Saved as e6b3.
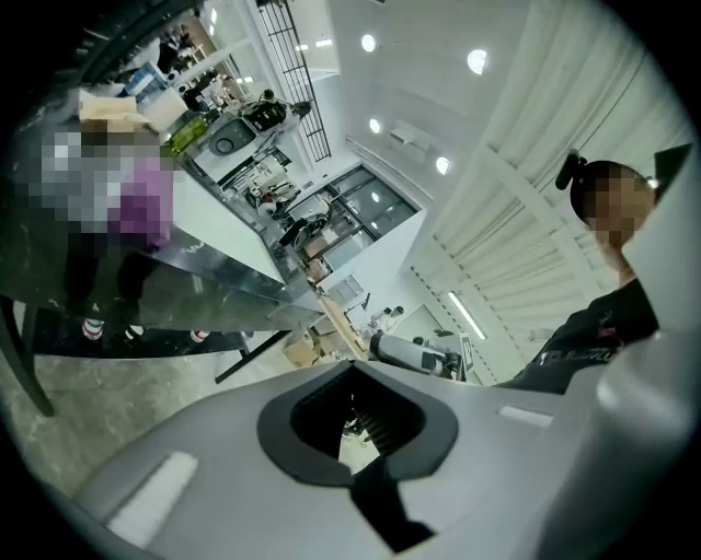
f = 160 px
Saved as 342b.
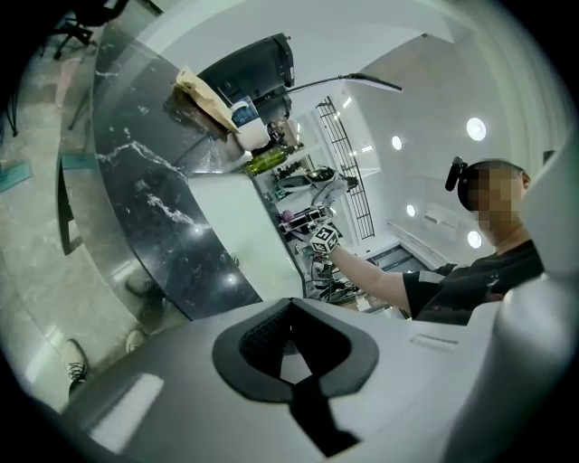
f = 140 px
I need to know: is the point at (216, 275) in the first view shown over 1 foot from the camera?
no

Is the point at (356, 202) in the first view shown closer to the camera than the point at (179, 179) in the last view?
no

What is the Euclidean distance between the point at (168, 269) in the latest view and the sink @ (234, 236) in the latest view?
approx. 0.4 feet

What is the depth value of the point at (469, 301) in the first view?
approx. 9.7 feet

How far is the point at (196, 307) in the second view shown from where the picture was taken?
approx. 0.3 feet

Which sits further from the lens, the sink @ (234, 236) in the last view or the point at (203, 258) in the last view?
the sink @ (234, 236) in the last view

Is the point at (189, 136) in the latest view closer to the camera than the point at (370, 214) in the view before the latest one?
yes

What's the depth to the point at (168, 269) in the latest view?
approx. 0.3 feet

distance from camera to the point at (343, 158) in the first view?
approx. 18.8 feet

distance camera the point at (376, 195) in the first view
approx. 18.2 feet

